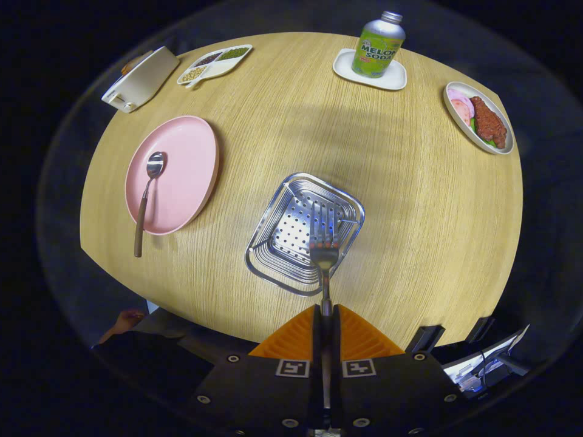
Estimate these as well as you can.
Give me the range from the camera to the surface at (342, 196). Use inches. Roughly 9.9 in.
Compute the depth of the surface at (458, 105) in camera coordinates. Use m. Roughly 0.207 m.
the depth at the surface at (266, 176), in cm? The depth is 26.9 cm.
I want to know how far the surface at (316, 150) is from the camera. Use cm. About 26.1 cm from the camera.
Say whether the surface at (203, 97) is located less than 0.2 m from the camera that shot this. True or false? False.
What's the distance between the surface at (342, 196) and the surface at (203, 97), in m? Roughly 0.345 m in a straight line.
